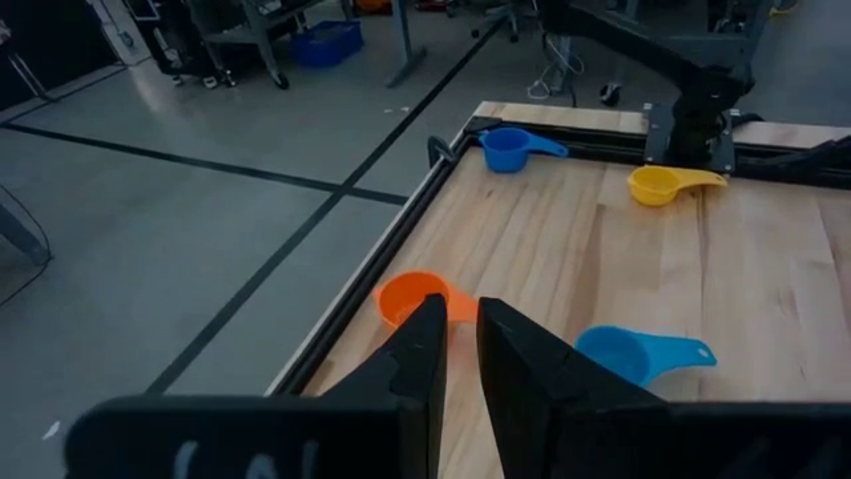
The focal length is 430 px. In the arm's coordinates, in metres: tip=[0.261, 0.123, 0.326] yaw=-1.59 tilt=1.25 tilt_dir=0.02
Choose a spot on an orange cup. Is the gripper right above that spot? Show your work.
Orange cup: at (400, 294)
Where the gripper would land: below the picture
Gap right in the picture ≈ -0.080 m
Gap up in the picture ≈ 0.291 m
Picture right, in the arm's axes = (cos(yaw), sin(yaw)) = (cos(-1.59), sin(-1.59)) = (-0.019, -1.000)
Picture up, in the arm's axes = (-sin(yaw), cos(yaw)) = (1.000, -0.019)
Move = gap right × picture right + gap up × picture up = -0.080 × (-0.019, -1.000) + 0.291 × (1.000, -0.019) = (0.293, 0.074) m
Goal = tip + move = (0.261, 0.123) + (0.293, 0.074) = (0.554, 0.197) m
Length of the move = √(0.293² + 0.074²) = 0.302 m
Lined up (within 0.02 m)? 0.302 ≥ 0.02, so no
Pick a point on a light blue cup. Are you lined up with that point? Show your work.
Light blue cup: at (636, 354)
Where the gripper would land: below the picture
Gap right in the picture ≈ 0.157 m
Gap up in the picture ≈ 0.189 m
Picture right, in the arm's axes = (cos(yaw), sin(yaw)) = (cos(-1.59), sin(-1.59)) = (-0.019, -1.000)
Picture up, in the arm's axes = (-sin(yaw), cos(yaw)) = (1.000, -0.019)
Move = gap right × picture right + gap up × picture up = 0.157 × (-0.019, -1.000) + 0.189 × (1.000, -0.019) = (0.186, -0.161) m
Goal = tip + move = (0.261, 0.123) + (0.186, -0.161) = (0.447, -0.038) m
Length of the move = √(0.186² + (-0.161)²) = 0.246 m
Lined up (within 0.02 m)? 0.246 ≥ 0.02, so no
